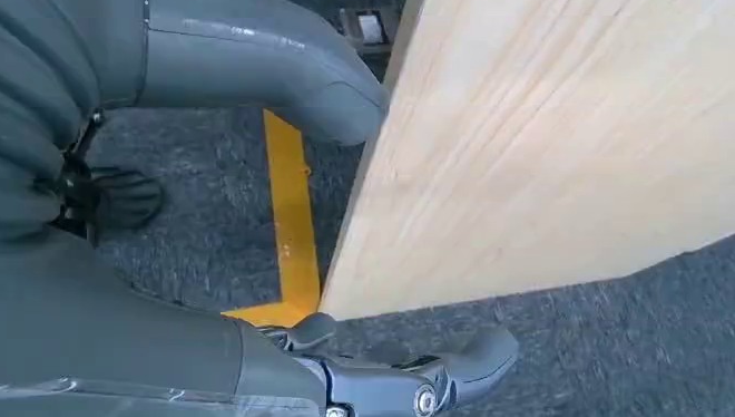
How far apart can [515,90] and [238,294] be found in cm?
61.1

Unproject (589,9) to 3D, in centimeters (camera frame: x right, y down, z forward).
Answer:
(8.8, -7.9, 18.8)

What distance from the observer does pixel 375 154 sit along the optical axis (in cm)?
27.3

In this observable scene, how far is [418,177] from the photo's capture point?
12.20 inches

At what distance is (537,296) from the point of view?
2.604ft

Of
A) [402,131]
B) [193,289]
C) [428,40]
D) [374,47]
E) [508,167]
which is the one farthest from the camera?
[374,47]

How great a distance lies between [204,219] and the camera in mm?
778

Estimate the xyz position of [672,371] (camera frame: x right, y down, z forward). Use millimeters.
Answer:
(522, 280, 790)

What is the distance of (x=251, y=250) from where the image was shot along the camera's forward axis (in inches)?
30.52

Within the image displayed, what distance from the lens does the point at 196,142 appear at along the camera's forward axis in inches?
32.23

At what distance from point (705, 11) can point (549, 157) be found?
0.128m

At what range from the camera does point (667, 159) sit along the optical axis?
354 millimetres

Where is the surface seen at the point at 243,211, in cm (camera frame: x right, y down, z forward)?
(-20.1, 0.5, 79.4)

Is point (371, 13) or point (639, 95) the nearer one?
point (639, 95)

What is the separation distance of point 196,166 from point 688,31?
72.9cm

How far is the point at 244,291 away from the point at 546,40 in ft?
2.109

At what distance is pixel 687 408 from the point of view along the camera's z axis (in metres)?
0.772

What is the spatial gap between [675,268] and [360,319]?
600 millimetres

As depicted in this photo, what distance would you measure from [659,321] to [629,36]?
2.564 ft

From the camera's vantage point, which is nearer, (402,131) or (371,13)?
(402,131)

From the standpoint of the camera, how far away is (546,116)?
263mm

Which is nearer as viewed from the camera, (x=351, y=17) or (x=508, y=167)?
(x=508, y=167)

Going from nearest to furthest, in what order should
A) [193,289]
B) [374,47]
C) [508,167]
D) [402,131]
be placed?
[402,131], [508,167], [193,289], [374,47]
